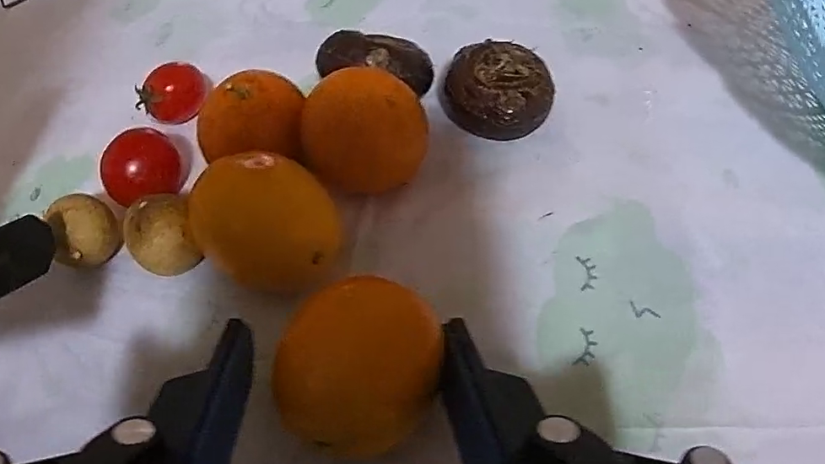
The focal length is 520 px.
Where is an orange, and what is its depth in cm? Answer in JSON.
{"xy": [358, 353], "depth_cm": 10.2}
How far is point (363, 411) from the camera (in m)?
0.10
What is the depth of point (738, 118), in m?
0.16
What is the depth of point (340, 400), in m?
0.10
